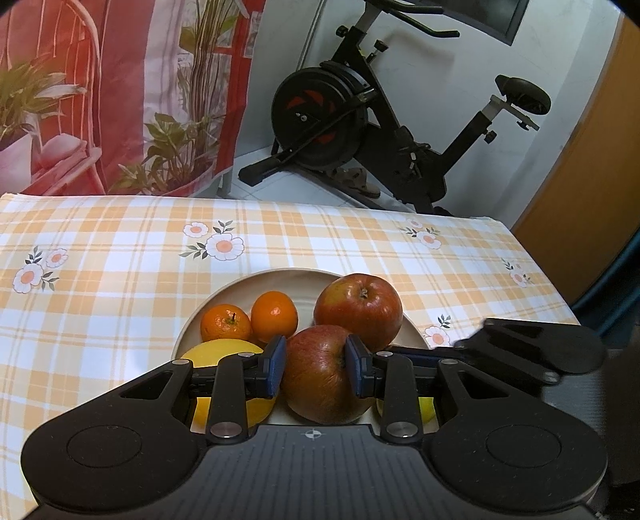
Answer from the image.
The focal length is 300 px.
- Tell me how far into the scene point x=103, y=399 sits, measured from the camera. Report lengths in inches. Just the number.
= 2.4
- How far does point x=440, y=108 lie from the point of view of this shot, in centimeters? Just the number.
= 108.5
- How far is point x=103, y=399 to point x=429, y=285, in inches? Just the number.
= 12.8
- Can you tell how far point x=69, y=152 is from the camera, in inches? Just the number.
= 13.9
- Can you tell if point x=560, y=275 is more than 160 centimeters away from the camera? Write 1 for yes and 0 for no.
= 0
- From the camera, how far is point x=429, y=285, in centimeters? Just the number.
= 32.4
